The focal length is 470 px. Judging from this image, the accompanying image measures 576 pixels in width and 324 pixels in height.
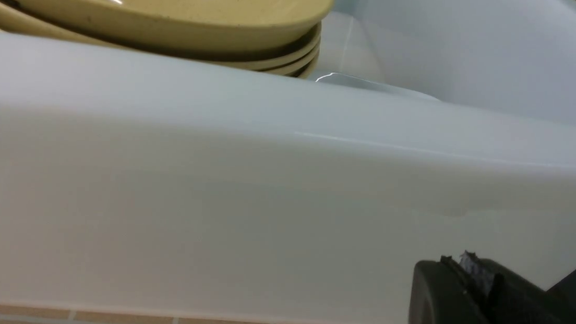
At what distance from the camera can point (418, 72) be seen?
1.385ft

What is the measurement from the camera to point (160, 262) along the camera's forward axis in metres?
0.20

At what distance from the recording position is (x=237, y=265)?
0.20 metres

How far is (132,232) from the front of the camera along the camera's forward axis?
18.1 cm

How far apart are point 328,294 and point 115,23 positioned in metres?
0.15

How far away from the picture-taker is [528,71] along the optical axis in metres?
0.28

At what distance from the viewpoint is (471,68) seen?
13.45 inches

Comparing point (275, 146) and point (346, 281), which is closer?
point (275, 146)

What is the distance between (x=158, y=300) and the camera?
0.23m

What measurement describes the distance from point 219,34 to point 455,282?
0.471 feet

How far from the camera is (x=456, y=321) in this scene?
0.09 m

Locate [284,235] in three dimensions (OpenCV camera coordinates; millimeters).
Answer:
(-1, 29, 185)

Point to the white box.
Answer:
[204,165]

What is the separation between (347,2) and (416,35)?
0.19 m

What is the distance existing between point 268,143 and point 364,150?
0.095ft

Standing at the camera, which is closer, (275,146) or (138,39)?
(275,146)

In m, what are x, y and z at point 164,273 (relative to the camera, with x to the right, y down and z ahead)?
(-0.054, 0.049, 0.206)

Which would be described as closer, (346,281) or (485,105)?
(346,281)
